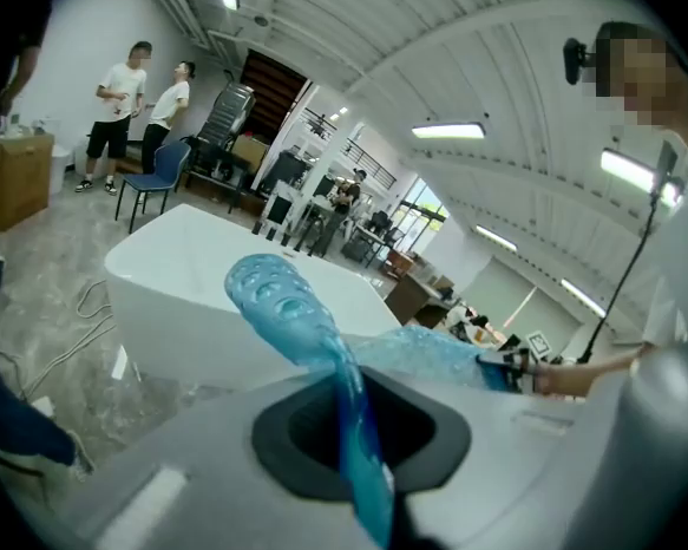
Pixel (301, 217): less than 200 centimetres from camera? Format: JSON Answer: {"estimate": false}
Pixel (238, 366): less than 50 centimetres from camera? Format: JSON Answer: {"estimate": false}
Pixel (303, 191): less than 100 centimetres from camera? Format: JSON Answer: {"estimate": false}
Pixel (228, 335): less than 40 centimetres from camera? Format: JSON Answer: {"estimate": false}
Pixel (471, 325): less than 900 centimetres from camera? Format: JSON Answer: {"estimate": true}
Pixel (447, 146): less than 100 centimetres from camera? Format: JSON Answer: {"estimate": false}
